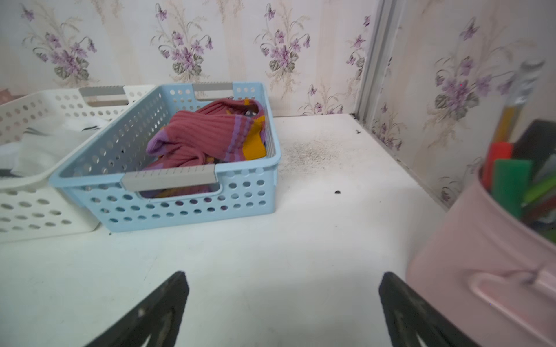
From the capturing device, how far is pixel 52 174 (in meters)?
0.172

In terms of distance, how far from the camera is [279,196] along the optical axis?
272 mm

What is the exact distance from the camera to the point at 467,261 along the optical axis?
0.126 m

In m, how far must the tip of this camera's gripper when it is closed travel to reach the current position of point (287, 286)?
0.101

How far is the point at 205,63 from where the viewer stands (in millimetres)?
448

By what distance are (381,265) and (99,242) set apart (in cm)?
30.5

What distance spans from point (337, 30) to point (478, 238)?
1.537 ft

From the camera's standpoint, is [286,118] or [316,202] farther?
[286,118]

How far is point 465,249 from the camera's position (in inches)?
5.01

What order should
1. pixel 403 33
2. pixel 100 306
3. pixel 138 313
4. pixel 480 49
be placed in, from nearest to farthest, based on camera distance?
pixel 138 313
pixel 100 306
pixel 480 49
pixel 403 33

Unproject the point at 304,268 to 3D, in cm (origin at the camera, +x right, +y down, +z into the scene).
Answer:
(2.5, 9.0, 19.6)

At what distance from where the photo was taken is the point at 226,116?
291mm

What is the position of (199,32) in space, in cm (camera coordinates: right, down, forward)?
(-17.3, -28.0, 41.5)

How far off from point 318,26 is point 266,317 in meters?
0.507

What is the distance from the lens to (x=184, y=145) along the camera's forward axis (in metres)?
0.264

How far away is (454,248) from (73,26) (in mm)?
661

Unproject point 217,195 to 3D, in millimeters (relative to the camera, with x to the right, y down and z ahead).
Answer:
(-67, 23, 207)

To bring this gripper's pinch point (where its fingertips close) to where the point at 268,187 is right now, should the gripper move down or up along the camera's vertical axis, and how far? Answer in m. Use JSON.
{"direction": "up", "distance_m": 0.035}

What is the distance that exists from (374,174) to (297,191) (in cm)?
13.0

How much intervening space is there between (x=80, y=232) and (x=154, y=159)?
13.6cm

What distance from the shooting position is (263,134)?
0.354 m

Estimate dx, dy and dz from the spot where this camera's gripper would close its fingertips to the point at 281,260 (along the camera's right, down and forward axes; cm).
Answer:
(0.2, 3.4, 10.7)

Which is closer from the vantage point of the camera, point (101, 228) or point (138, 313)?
point (138, 313)

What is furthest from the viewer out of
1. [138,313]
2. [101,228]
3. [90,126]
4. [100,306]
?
[90,126]

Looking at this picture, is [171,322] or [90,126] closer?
[171,322]

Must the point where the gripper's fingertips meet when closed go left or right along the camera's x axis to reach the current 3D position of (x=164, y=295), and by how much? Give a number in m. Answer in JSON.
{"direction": "left", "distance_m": 0.047}

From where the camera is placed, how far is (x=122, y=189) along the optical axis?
7.28 inches
